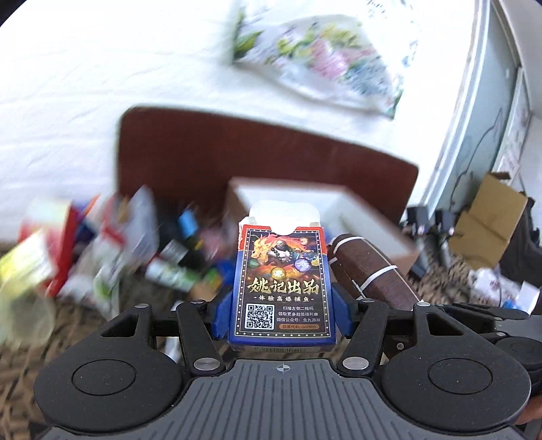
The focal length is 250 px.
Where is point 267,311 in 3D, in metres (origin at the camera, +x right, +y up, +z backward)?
(-0.007, -0.042, -0.125)

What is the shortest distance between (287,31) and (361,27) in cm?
15.4

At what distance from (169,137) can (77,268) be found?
0.868 ft

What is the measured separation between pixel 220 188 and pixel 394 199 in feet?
1.92

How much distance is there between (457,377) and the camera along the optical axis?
46 millimetres

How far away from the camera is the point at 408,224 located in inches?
23.91

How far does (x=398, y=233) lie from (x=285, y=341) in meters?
0.45

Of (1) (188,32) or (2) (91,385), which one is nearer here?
(2) (91,385)

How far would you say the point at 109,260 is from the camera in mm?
287

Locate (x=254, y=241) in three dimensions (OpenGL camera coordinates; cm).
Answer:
(-1.6, -0.8, -15.7)

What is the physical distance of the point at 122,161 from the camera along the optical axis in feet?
1.20

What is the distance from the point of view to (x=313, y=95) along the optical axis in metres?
0.47

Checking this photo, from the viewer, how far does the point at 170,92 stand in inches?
14.17

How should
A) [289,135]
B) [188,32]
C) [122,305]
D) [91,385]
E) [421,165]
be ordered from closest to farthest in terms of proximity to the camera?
[91,385] < [122,305] < [188,32] < [289,135] < [421,165]

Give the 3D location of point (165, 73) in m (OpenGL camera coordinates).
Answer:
(-0.196, 0.265, -0.337)

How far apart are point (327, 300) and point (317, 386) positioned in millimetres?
77

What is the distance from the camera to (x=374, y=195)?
0.72 m

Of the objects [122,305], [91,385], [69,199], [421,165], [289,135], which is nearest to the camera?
[91,385]

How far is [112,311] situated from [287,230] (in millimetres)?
282

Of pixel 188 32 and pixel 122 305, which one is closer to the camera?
pixel 122 305

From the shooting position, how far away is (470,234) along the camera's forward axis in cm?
119.7

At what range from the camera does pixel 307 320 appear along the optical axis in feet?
0.40

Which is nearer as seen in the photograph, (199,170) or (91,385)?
(91,385)
